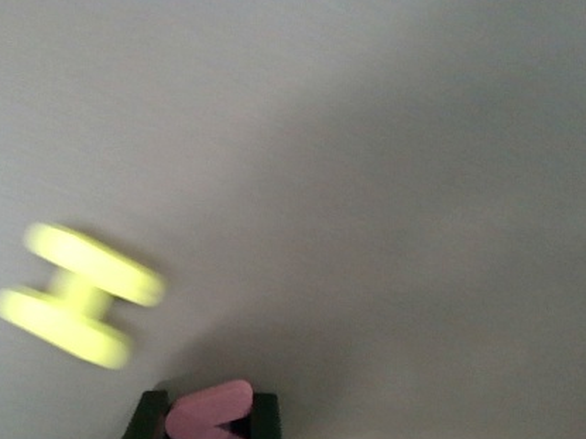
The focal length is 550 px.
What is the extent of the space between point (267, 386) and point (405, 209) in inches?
2.51

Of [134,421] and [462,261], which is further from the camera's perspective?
[462,261]

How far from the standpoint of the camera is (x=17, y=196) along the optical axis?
14.5 cm

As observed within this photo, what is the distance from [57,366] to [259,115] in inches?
3.60

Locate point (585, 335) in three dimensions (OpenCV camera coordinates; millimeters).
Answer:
(83, 33, 163)

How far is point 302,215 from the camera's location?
0.153m

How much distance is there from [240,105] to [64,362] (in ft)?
0.289

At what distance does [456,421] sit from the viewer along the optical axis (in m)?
0.162

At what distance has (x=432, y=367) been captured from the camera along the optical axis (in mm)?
160

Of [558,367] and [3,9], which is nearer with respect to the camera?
[3,9]

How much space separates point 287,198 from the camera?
0.500 ft

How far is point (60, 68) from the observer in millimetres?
143

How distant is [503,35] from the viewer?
0.505ft

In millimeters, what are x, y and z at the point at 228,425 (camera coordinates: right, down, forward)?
(-18, 56, 145)

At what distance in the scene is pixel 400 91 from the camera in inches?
6.01

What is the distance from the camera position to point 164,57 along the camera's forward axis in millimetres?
146

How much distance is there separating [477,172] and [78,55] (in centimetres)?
11.4

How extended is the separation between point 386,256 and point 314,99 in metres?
0.048

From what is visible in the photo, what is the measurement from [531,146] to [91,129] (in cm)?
12.1

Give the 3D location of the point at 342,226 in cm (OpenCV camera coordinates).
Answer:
(1.3, 0.2, 15.4)
